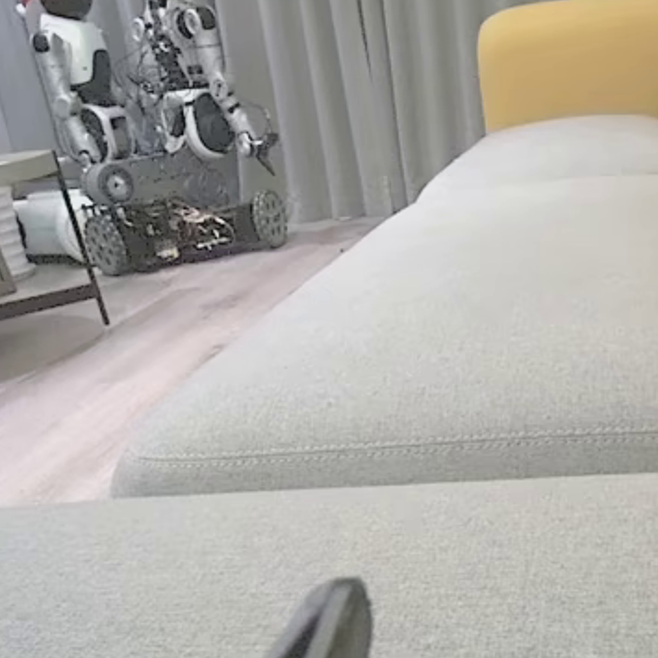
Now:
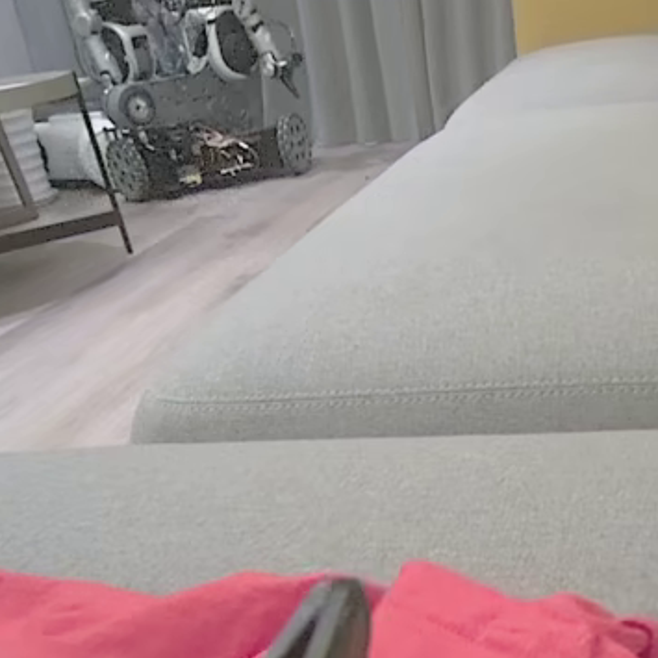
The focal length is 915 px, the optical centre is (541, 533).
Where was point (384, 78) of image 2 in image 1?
[358, 156]
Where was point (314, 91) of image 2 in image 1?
[289, 169]
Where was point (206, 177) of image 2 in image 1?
[183, 251]
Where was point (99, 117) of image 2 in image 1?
[77, 195]
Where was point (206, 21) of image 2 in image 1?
[184, 103]
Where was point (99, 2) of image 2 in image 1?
[79, 85]
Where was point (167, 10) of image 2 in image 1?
[146, 92]
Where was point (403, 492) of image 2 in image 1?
[374, 532]
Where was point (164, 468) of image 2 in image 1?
[143, 517]
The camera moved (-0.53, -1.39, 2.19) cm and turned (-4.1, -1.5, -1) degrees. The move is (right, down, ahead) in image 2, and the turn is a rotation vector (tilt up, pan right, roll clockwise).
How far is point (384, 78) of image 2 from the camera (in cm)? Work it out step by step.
Match in image 1: (358, 156)
Lens distortion: small
With the camera's turn undone = (358, 156) rotated by (4.1, 1.5, 1) degrees = (385, 76)
Parallax in y = 76 - 78 = -2 px, too small to triangulate
Depth by eye ≈ 354.7 cm
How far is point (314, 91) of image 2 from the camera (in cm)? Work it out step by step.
Match in image 1: (289, 169)
Lens distortion: small
With the camera's turn undone = (289, 169) rotated by (4.1, 1.5, 1) degrees = (314, 89)
Parallax in y = 89 - 91 = -2 px, too small to triangulate
Depth by eye ≈ 359.2 cm
